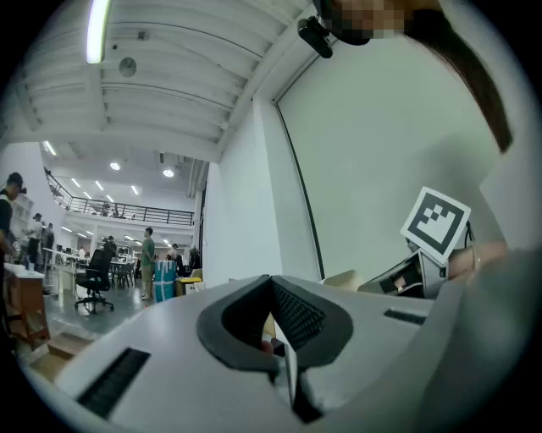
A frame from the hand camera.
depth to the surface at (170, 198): 5423 mm
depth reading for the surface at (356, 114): 506 mm
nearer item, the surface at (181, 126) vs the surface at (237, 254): The surface at (237, 254)
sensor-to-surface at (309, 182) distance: 723 mm
